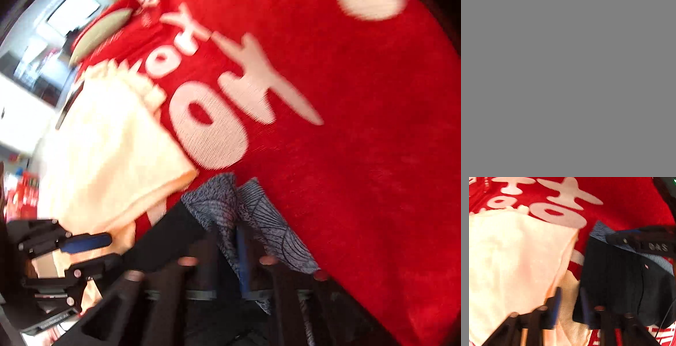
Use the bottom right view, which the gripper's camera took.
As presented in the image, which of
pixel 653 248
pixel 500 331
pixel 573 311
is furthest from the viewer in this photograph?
pixel 573 311

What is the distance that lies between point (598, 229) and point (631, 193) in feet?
0.420

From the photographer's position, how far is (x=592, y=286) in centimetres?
16.7

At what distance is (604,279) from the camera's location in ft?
0.580

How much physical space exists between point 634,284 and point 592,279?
0.335 ft

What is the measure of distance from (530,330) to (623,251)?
0.209m

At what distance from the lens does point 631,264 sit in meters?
0.186

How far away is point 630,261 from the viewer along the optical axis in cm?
18.6

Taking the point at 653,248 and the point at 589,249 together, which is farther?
the point at 589,249

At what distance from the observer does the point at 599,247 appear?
0.189m

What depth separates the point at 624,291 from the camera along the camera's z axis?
16.8 centimetres

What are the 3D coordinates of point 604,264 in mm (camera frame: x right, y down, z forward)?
(63, 6, 184)

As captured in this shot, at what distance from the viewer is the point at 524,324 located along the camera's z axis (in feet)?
0.219

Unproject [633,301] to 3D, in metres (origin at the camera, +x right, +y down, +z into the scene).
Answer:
(0.132, 0.084, 0.166)

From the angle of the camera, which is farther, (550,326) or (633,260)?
(633,260)

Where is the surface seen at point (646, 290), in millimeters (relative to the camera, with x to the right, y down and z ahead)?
(184, 70, 184)

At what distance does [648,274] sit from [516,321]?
0.278 meters

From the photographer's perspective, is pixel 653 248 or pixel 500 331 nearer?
pixel 500 331

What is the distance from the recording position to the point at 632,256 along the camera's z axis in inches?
7.49

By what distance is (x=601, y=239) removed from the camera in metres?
0.193

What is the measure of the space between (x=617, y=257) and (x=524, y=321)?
192mm

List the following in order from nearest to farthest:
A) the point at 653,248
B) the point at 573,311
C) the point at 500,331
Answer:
the point at 500,331 < the point at 653,248 < the point at 573,311

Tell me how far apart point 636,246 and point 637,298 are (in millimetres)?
130
